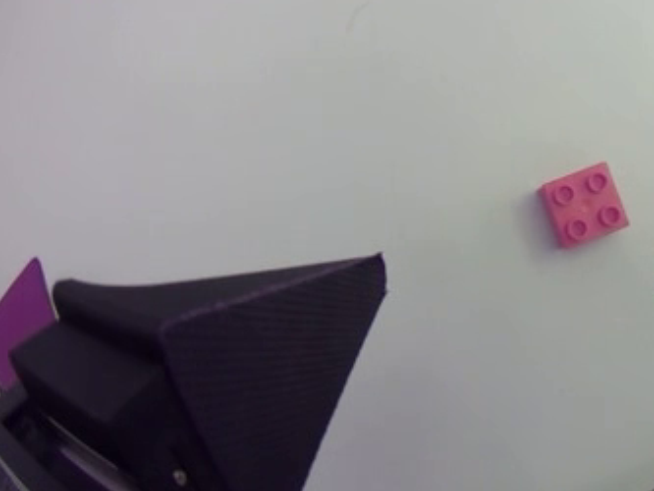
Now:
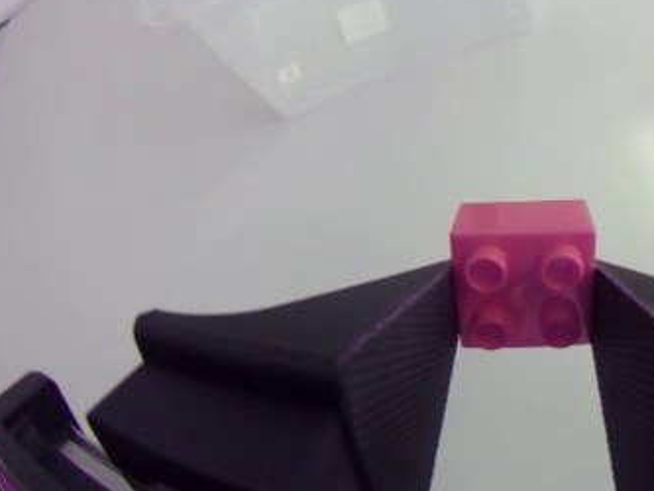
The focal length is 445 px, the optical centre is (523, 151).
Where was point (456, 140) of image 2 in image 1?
out of view
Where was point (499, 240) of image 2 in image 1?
moved
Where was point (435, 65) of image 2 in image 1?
out of view
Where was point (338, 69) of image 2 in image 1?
out of view
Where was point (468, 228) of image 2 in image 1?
moved
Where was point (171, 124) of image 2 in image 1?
out of view
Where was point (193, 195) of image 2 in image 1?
out of view
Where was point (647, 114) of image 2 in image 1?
out of view
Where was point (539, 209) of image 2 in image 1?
moved
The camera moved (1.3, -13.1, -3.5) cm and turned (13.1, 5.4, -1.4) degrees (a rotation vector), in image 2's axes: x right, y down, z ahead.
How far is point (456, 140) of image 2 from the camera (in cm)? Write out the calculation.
Match in image 1: out of view, so can't triangulate
Estimated depth ≈ 32.2 cm
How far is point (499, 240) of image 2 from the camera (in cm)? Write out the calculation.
Match in image 1: it moved, so can't triangulate
Estimated depth ≈ 9.2 cm
